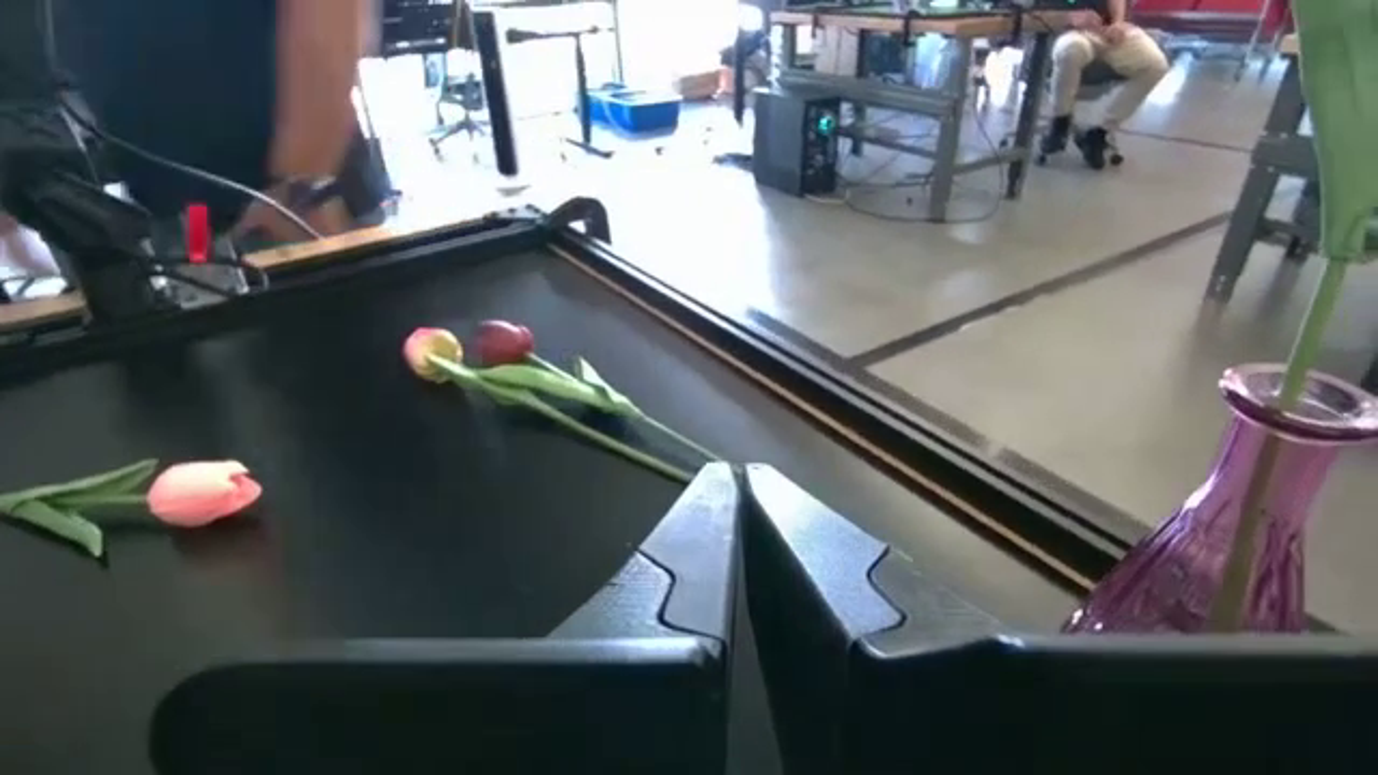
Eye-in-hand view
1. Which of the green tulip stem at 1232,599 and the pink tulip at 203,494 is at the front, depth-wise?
green tulip stem
